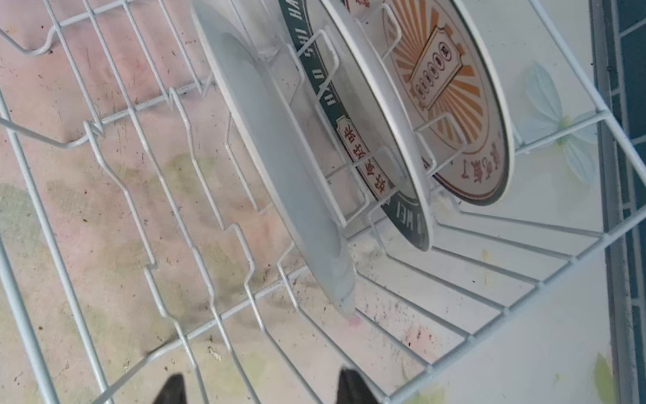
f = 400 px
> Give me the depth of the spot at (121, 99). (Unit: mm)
Approximately 282 mm
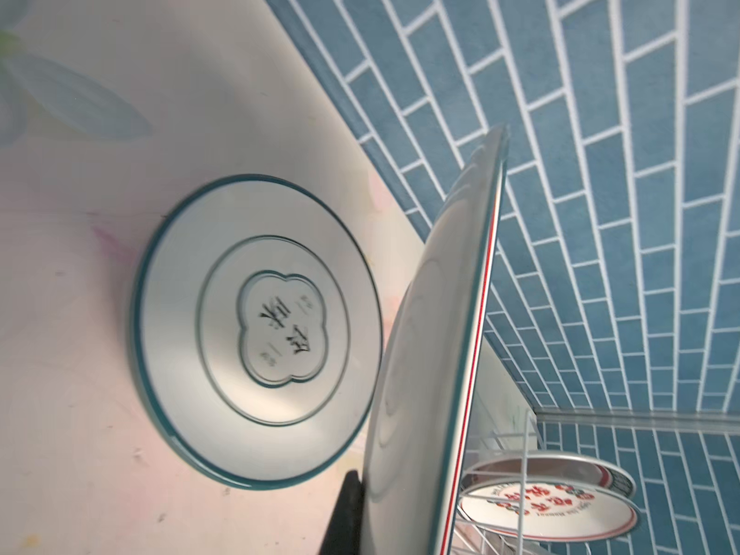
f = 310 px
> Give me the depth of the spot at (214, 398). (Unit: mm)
Approximately 178 mm
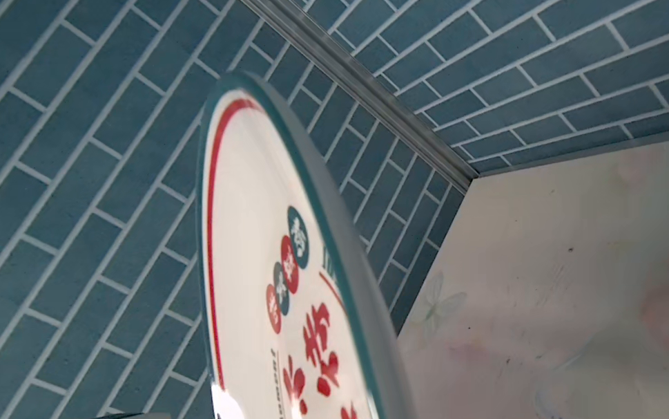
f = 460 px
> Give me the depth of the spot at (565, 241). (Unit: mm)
Approximately 497 mm
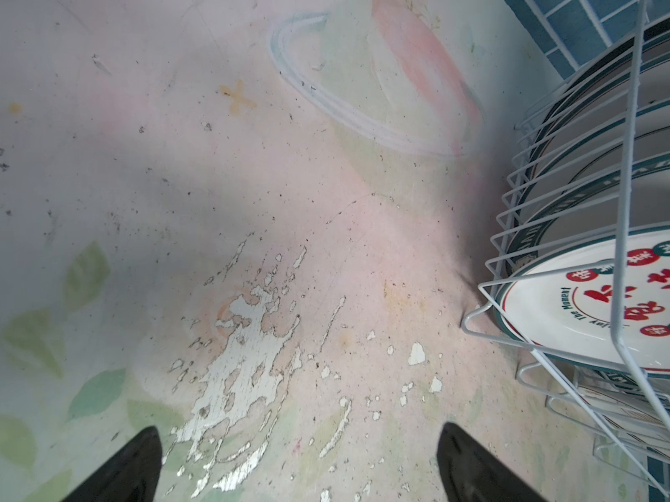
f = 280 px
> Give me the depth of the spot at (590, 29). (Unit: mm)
Approximately 503 mm
